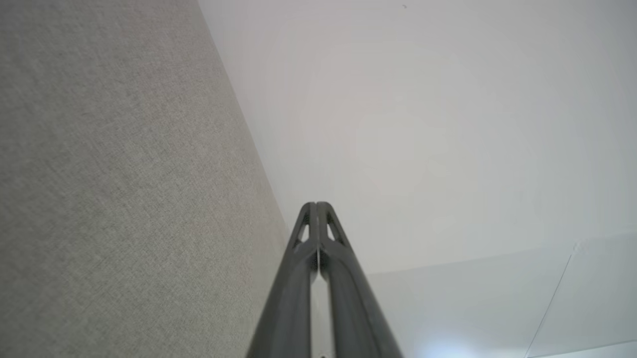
Estimate the camera's range to the spot at column 112, row 127.
A: 9.0 cm
B: 16.1 cm
Answer: B: 16.1 cm
Estimate the camera's range to the spot at column 243, row 147.
A: 37.3 cm
B: 17.9 cm
Answer: A: 37.3 cm
Estimate the camera's range to the spot at column 267, row 277.
A: 34.8 cm
B: 70.7 cm
Answer: A: 34.8 cm
Estimate the camera's range to the spot at column 520, row 74.
A: 90.6 cm
B: 46.3 cm
C: 346.4 cm
D: 177.2 cm
Answer: B: 46.3 cm
